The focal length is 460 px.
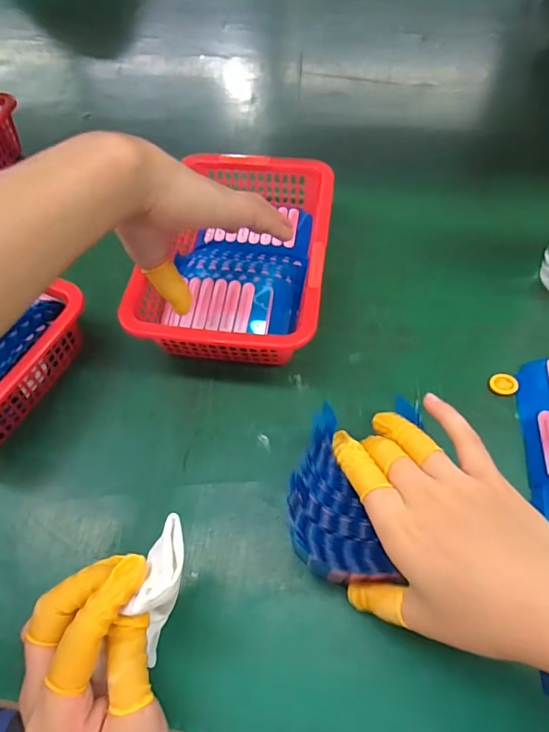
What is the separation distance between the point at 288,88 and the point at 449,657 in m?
0.685

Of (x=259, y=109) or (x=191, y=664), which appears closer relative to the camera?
(x=191, y=664)

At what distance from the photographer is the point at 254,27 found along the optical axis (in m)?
0.763

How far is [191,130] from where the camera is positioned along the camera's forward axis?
640 mm

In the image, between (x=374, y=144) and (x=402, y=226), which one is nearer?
(x=402, y=226)

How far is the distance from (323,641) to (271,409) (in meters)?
0.170

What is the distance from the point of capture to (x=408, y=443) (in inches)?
11.32

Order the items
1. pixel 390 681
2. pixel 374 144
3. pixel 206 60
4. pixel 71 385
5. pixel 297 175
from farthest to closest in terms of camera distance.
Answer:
pixel 206 60
pixel 374 144
pixel 297 175
pixel 71 385
pixel 390 681

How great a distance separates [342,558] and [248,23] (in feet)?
2.806

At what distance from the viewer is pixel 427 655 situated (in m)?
0.285

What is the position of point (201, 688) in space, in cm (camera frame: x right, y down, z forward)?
(-4.5, 19.9, 28.4)

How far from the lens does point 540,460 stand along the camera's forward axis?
338 mm

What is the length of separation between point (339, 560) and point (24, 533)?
233mm

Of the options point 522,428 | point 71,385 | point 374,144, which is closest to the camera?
point 522,428

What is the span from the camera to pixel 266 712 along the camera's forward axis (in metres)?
0.276

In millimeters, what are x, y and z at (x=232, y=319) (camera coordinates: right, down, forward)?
(-35, -38, 378)

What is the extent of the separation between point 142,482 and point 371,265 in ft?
0.972

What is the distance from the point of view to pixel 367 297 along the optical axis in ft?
1.452

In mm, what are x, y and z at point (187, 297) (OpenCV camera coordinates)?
(-66, -52, 350)

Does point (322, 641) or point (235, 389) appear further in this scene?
point (235, 389)

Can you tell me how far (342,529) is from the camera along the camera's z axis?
278 millimetres

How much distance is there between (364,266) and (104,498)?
0.318 meters

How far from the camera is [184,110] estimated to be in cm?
65.4
